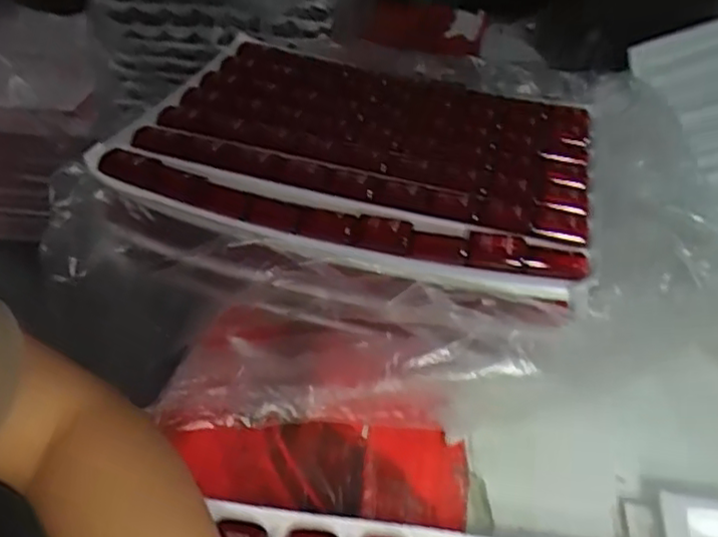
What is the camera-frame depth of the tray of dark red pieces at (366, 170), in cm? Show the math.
Edge pixels: (91, 147), (588, 267)
Physical size across the view ~ 45.7 cm
Size in pixels = sqrt((588 - 91)**2 + (267 - 147)**2) = 511 px
Focal length ~ 670 px
Distance from the camera = focal length * physical size / size in pixels = 670 * 45.7 / 511 = 59.9 cm
